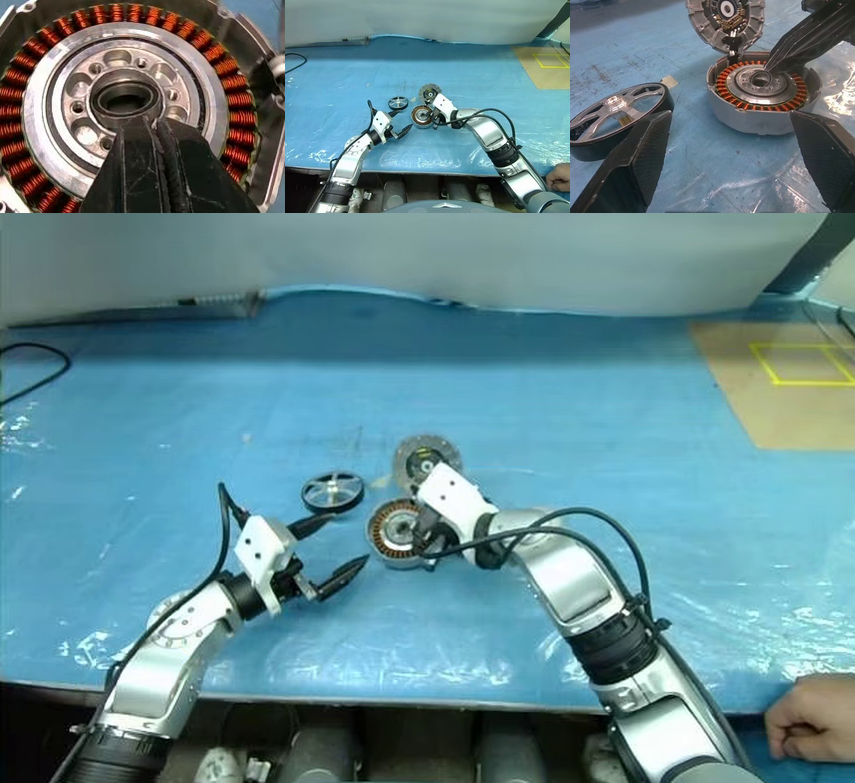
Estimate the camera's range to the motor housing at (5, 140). 10.8cm.
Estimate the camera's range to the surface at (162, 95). 11.7cm.
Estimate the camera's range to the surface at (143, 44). 12.4cm.
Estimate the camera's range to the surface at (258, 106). 12.1cm.
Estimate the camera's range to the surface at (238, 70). 12.3cm.
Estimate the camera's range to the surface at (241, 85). 12.0cm.
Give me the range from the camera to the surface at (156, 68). 12.1cm.
